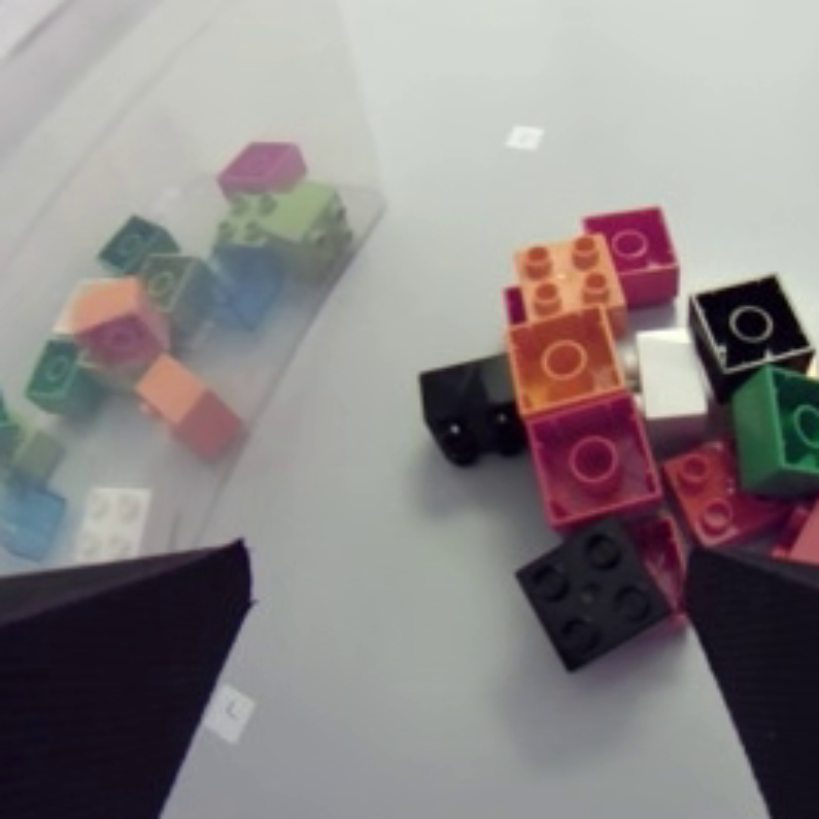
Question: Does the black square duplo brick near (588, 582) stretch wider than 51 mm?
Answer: No

